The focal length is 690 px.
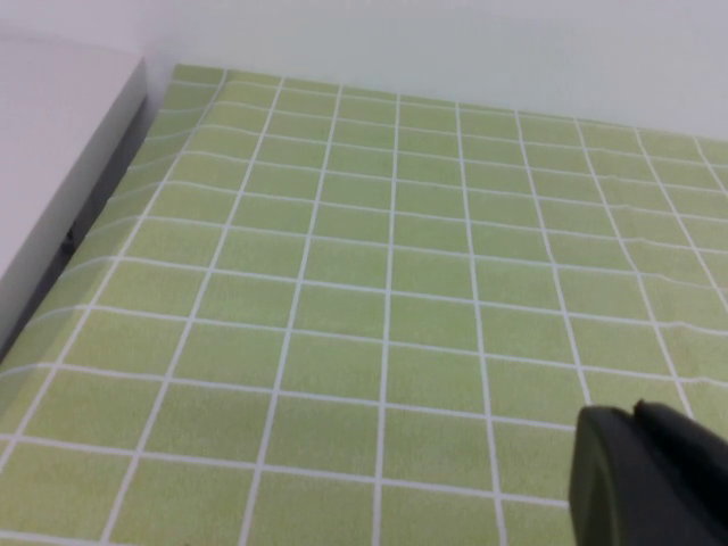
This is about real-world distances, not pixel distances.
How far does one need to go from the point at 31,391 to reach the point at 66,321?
44 mm

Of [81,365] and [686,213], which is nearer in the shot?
[81,365]

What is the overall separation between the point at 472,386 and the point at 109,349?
16.5 centimetres

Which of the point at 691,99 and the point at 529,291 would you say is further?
the point at 691,99

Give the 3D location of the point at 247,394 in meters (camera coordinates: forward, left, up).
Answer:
(0.300, 0.051, -0.050)

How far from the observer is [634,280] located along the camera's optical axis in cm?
40.1

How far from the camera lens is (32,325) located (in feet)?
1.089

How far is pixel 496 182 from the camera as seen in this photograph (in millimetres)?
469

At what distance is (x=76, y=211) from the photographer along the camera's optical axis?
0.438 metres

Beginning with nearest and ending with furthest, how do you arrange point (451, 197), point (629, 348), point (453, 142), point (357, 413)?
point (357, 413) → point (629, 348) → point (451, 197) → point (453, 142)

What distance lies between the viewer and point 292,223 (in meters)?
0.401

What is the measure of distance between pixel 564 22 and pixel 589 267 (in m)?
0.216

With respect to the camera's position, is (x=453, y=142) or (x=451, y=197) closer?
(x=451, y=197)

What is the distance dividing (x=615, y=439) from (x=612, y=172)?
440 mm

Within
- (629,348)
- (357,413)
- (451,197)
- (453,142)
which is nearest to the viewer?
(357,413)

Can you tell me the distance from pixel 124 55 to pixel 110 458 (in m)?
0.391

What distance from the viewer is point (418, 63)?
54.3cm

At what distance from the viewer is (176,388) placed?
299 millimetres

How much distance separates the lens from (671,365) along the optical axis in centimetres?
34.8

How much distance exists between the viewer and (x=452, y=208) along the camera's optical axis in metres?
0.435

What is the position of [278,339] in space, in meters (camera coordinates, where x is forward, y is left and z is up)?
(0.328, 0.042, -0.028)

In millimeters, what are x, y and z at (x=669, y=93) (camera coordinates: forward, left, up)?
(547, -238, 146)

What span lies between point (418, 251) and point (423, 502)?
0.162m
